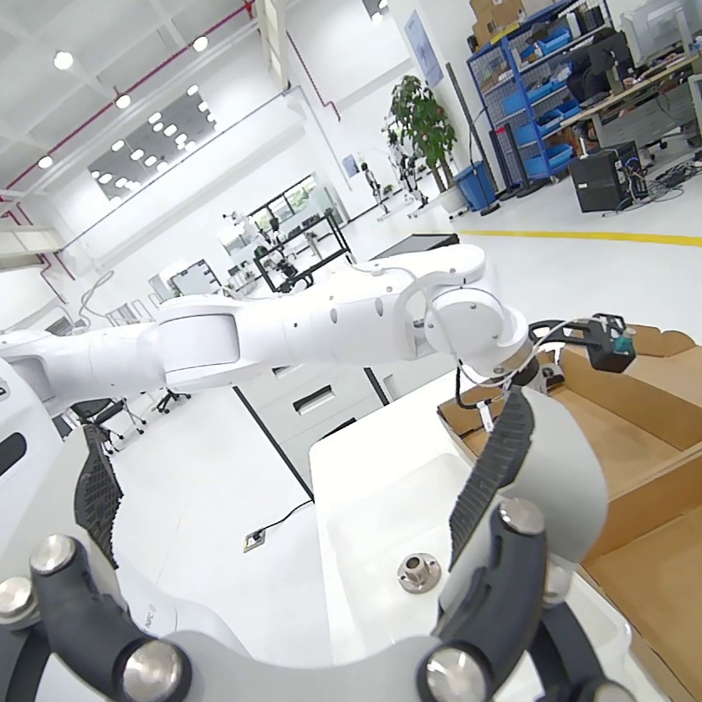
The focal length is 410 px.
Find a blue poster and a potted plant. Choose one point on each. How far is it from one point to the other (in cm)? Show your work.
Blue poster: pixel (417, 35), depth ≈ 387.7 cm
Potted plant: pixel (417, 112), depth ≈ 415.7 cm
Gap across the image ≈ 63.8 cm
Depth gap = 415.7 - 387.7 = 28.0 cm
Total distance = √(gap across the image² + depth gap²) = √(63.8² + 28.0²) = 69.7 cm
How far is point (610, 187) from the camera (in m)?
2.884
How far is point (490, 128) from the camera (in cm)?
404.0
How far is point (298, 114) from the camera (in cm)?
574.3
